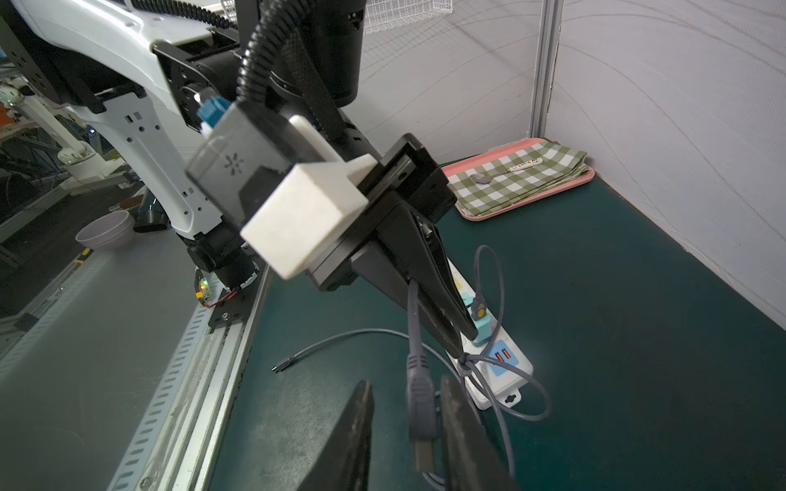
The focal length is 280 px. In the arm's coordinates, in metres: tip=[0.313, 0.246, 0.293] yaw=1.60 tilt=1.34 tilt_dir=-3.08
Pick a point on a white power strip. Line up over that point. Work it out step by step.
White power strip: at (503, 381)
Going straight down, the gripper lands: below the picture
Error right in the picture ≈ 0.089 m
Error up in the picture ≈ 0.114 m
Picture right, in the arm's axes = (cos(yaw), sin(yaw)) = (cos(1.60), sin(1.60)) = (-0.029, 1.000)
Picture up, in the arm's axes = (-sin(yaw), cos(yaw)) = (-1.000, -0.029)
Move = error right × picture right + error up × picture up = 0.089 × (-0.029, 1.000) + 0.114 × (-1.000, -0.029) = (-0.117, 0.086) m
Goal = tip + move = (0.313, 0.246) + (-0.117, 0.086) = (0.196, 0.332) m
Distance to move = √((-0.117)² + 0.086²) = 0.145 m
Lined up before the move (within 0.02 m)? 0.145 ≥ 0.02, so no
